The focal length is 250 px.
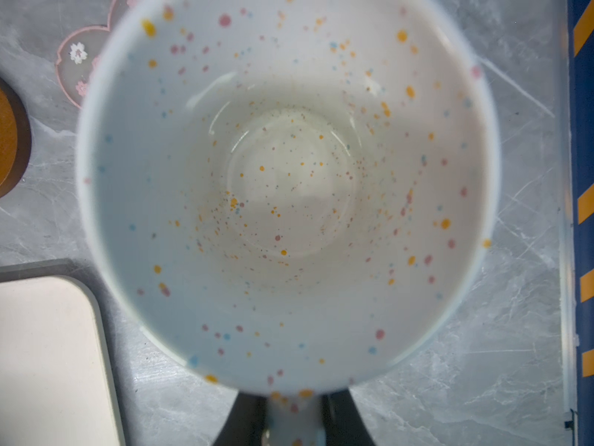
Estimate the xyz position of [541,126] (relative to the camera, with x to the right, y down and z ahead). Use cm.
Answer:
(21.6, -8.0, 22.2)

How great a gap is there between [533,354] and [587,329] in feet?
0.358

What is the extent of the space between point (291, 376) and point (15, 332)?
0.968 ft

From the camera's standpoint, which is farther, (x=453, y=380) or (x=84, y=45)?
(x=453, y=380)

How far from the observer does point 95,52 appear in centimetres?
20.1

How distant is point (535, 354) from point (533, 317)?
0.034 m

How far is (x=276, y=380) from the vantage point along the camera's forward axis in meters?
0.063

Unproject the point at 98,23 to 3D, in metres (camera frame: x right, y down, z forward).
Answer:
(-0.163, -0.154, 0.199)

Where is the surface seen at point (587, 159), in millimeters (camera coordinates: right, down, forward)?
(306, -63, 265)

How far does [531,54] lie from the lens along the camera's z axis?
21.5 cm

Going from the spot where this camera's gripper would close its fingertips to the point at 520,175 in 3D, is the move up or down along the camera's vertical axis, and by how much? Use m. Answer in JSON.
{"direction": "up", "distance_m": 0.088}

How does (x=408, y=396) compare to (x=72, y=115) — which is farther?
(x=408, y=396)

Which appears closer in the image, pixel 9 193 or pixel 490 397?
pixel 9 193

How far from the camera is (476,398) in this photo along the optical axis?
24.6 centimetres

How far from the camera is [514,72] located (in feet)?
0.710

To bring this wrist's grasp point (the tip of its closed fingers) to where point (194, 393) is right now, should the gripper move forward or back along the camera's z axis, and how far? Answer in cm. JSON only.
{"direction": "forward", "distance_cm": 13.9}

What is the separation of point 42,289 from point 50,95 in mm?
155

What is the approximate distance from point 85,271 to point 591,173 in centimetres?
50.3

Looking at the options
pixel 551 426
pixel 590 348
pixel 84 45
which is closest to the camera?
pixel 84 45

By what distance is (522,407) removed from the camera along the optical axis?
249 millimetres

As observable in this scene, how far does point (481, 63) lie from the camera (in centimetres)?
21.4

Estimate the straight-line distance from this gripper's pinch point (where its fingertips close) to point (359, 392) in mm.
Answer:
186

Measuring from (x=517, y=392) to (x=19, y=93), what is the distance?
20.18 inches

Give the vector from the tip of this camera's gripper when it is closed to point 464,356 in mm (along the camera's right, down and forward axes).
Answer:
(160, 70, 146)

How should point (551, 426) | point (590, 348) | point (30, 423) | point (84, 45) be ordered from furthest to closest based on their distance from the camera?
1. point (590, 348)
2. point (551, 426)
3. point (30, 423)
4. point (84, 45)

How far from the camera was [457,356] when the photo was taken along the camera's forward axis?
241mm

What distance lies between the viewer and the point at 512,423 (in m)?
0.250
